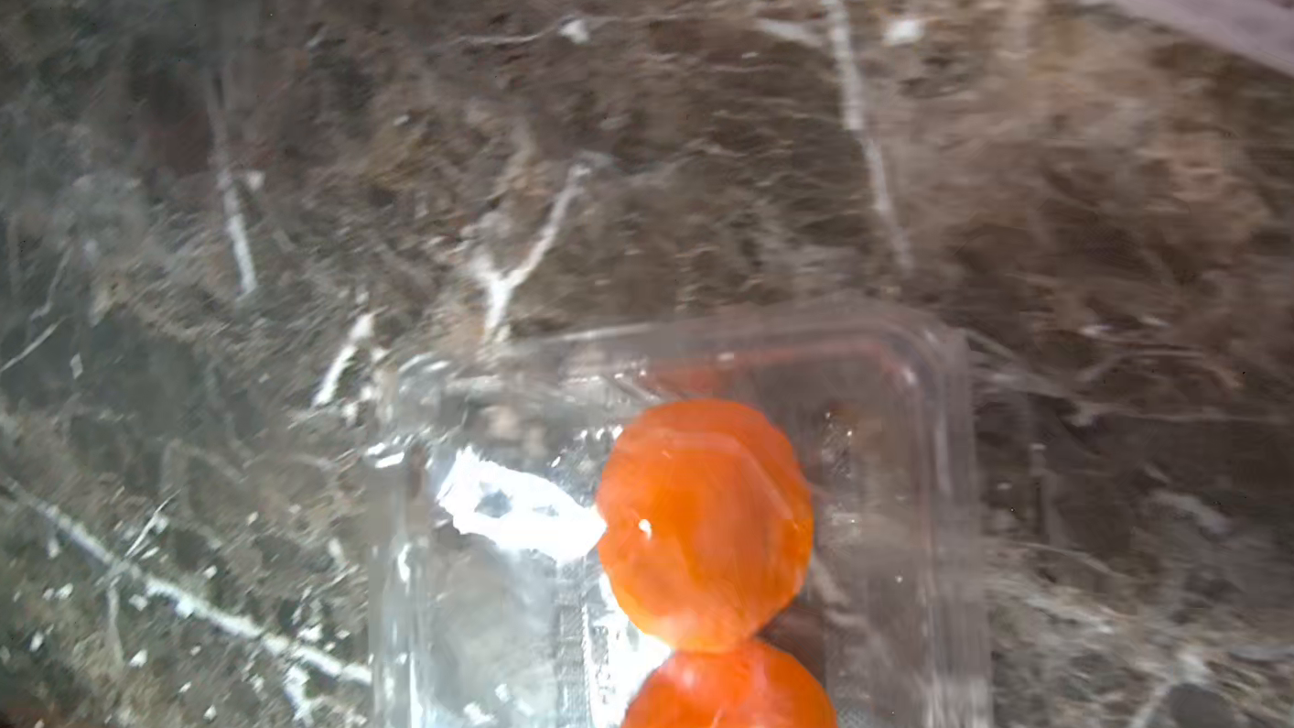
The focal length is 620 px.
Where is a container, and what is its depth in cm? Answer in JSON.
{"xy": [514, 658], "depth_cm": 20.8}
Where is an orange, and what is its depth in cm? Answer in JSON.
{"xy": [704, 494], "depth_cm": 14.4}
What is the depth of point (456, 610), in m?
0.21
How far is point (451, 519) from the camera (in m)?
0.22
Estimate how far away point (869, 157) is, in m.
0.17
